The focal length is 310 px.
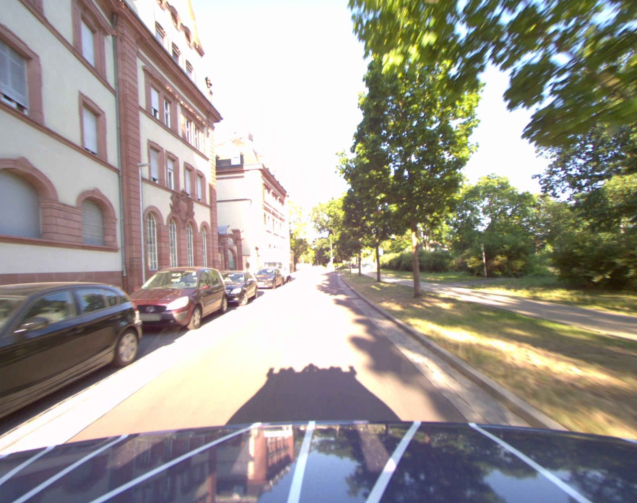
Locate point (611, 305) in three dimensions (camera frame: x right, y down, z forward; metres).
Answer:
(7.71, 1.43, 8.32)

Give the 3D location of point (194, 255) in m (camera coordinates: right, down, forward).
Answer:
(-9.55, 0.34, 23.73)

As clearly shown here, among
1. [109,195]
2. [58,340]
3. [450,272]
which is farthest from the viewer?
[450,272]

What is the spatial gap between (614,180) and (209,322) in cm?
4250

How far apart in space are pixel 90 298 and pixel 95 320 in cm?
40

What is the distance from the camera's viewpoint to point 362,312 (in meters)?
10.9

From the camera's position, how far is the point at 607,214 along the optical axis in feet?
121

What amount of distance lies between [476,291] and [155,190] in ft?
60.7

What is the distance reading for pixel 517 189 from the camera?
71.1 meters

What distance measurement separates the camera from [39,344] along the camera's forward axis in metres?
3.31

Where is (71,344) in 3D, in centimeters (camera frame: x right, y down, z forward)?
(-312, 117, 381)

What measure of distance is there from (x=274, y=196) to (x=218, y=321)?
42.9 m

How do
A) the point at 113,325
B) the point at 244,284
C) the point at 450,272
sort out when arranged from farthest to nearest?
1. the point at 450,272
2. the point at 244,284
3. the point at 113,325

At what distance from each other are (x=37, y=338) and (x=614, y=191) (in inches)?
1669

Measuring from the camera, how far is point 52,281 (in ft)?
36.6

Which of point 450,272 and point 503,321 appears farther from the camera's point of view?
point 450,272

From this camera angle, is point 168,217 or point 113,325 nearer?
point 113,325

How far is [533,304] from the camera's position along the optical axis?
9731mm

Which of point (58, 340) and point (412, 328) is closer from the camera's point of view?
point (58, 340)

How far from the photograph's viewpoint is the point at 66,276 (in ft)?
39.0

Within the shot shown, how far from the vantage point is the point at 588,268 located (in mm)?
9659

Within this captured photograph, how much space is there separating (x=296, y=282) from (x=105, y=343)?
2496 centimetres

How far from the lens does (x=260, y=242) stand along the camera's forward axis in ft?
139
